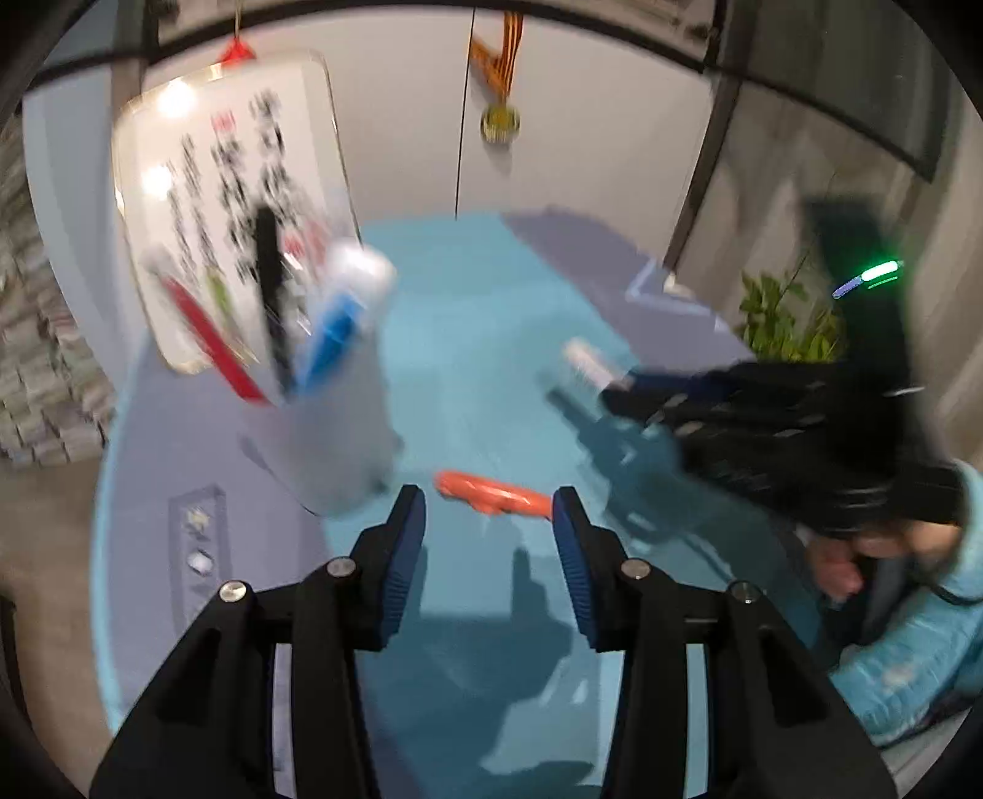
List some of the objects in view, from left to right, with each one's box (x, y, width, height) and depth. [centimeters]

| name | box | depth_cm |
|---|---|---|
| red pen | [159, 275, 110, 129] | 11.2 |
| white pen holder | [239, 333, 158, 183] | 14.3 |
| black pen | [254, 205, 40, 192] | 13.4 |
| orange marker | [434, 470, 118, 49] | 18.8 |
| gold medal | [480, 104, 40, 42] | 48.1 |
| green potted plant | [735, 258, 107, 104] | 46.7 |

